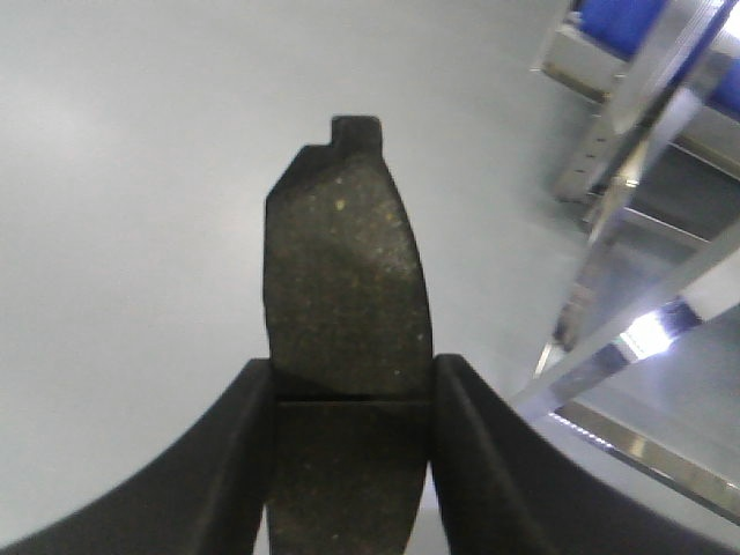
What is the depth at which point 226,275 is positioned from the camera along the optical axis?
3.603 ft

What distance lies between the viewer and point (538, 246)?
4.285ft

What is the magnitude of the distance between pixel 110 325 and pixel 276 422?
3.239ft

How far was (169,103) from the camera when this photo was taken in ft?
4.153

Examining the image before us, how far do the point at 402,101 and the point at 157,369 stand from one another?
90.4 centimetres

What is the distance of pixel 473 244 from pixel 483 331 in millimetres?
210

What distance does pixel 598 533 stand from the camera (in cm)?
6.4

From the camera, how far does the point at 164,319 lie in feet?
3.344

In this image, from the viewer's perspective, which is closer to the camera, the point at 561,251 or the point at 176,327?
the point at 176,327

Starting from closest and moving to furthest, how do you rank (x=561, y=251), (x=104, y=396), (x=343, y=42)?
(x=104, y=396) → (x=561, y=251) → (x=343, y=42)

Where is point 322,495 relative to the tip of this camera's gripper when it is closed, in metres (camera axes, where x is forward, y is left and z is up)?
(0.007, 0.007, -0.023)

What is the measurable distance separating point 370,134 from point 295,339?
0.048m

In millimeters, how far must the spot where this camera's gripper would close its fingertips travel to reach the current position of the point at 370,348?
11

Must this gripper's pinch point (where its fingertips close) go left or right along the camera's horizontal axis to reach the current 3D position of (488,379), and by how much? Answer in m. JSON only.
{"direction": "right", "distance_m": 0.240}

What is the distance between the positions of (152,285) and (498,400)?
1019 mm

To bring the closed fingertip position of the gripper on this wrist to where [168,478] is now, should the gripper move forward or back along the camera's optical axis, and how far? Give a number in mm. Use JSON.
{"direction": "back", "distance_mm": 44}

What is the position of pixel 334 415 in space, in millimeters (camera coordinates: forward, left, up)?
(123, 4, -34)

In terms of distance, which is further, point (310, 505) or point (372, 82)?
point (372, 82)

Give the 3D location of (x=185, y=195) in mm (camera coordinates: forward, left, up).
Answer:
(1130, 325, 113)

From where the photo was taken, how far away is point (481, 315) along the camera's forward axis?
1.239m

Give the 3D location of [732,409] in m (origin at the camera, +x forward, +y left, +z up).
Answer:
(1.053, -0.688, -0.282)

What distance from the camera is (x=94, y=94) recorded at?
1.262 meters

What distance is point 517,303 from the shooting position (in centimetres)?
124.4

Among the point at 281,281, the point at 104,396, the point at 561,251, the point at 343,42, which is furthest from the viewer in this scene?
the point at 343,42

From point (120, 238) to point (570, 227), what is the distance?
96.9cm

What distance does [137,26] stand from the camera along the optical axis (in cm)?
153.6

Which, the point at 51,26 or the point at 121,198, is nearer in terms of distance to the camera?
the point at 121,198
